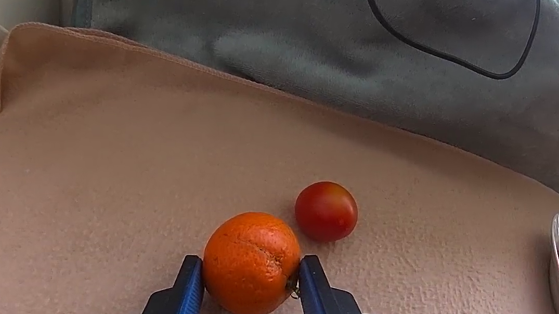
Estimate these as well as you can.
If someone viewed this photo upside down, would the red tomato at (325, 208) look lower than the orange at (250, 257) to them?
Yes.
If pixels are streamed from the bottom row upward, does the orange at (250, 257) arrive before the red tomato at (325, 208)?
Yes.
